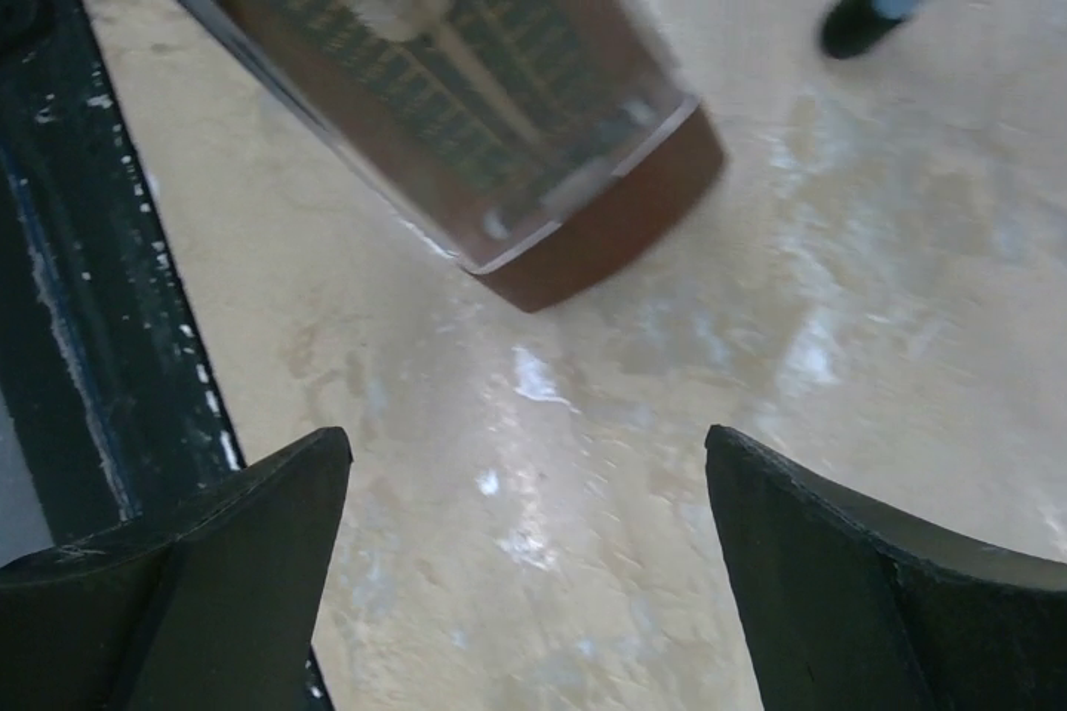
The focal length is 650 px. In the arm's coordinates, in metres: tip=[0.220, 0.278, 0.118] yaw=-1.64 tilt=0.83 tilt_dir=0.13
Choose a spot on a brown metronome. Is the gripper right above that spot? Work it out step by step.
Brown metronome: at (507, 111)
Spot straight below the gripper: (583, 430)
Offset right in the image ≈ -0.003 m
Offset up in the image ≈ 0.084 m
Image right, in the arm's axes = (cos(yaw), sin(yaw)) = (cos(-1.64), sin(-1.64)) = (-0.069, -0.998)
Image up, in the arm's axes = (-sin(yaw), cos(yaw)) = (0.998, -0.069)
Move = offset right · image right + offset up · image up = -0.003 · (-0.069, -0.998) + 0.084 · (0.998, -0.069) = (0.084, -0.003) m
Target = tip + move = (0.220, 0.278) + (0.084, -0.003) = (0.304, 0.275) m
Length of the move = √(0.084² + (-0.003)²) = 0.084 m
Lined up (within 0.02 m)? 0.084 ≥ 0.02, so no
